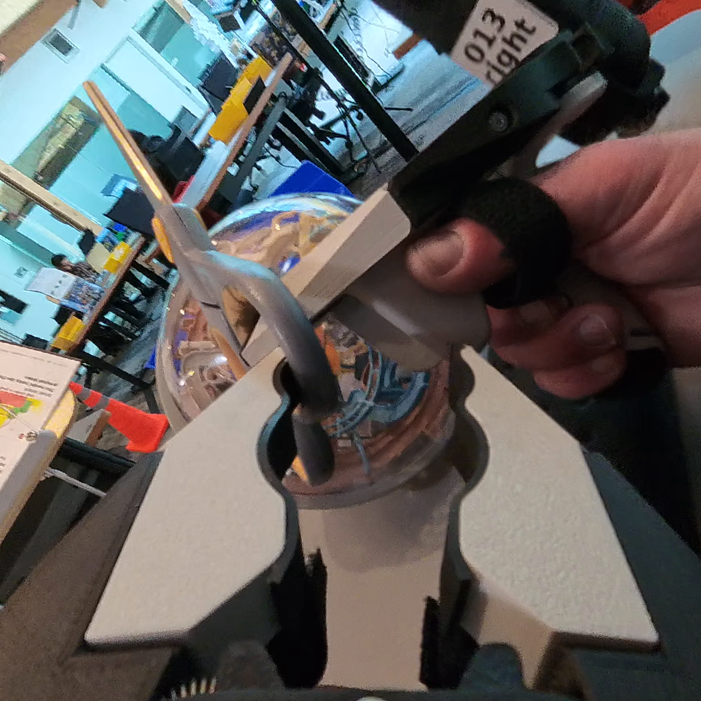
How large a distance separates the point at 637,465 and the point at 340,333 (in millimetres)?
176

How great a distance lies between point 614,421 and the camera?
0.709 feet

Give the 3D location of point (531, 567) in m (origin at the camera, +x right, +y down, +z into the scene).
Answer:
(0.027, 0.032, 0.066)

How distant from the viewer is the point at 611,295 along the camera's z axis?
0.169 meters

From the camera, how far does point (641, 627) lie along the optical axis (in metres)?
0.057

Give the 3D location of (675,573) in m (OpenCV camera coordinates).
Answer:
(0.047, 0.033, 0.063)

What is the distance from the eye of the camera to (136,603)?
0.064 metres

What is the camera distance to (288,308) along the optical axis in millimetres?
123

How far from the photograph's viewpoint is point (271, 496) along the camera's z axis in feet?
0.265

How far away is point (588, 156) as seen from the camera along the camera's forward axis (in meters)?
0.146

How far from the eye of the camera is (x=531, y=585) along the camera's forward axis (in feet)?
0.207

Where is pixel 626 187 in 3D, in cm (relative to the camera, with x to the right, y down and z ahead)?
(8.1, -4.6, 14.1)

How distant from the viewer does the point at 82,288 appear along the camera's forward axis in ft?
15.111
